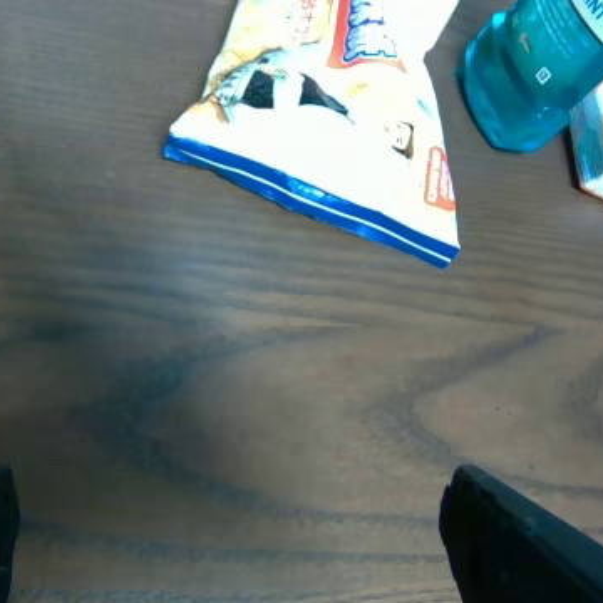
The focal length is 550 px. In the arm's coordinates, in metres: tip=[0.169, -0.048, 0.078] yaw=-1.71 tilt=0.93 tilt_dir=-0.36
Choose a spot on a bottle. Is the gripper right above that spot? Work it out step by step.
Bottle: at (551, 44)
Going straight down, the gripper lands at: (141, 524)
Error right in the image ≈ 0.172 m
Error up in the image ≈ 0.213 m
Image right, in the arm's axes = (cos(yaw), sin(yaw)) = (cos(-1.71), sin(-1.71)) = (-0.139, -0.990)
Image up, in the arm's axes = (-sin(yaw), cos(yaw)) = (0.990, -0.139)
Move = error right × image right + error up × image up = 0.172 × (-0.139, -0.990) + 0.213 × (0.990, -0.139) = (0.187, -0.200) m
New position = tip + move = (0.169, -0.048) + (0.187, -0.200) = (0.356, -0.248) m
Distance to move = √(0.187² + (-0.200)²) = 0.274 m
Lined up (within 0.02 m)? 0.274 ≥ 0.02, so no
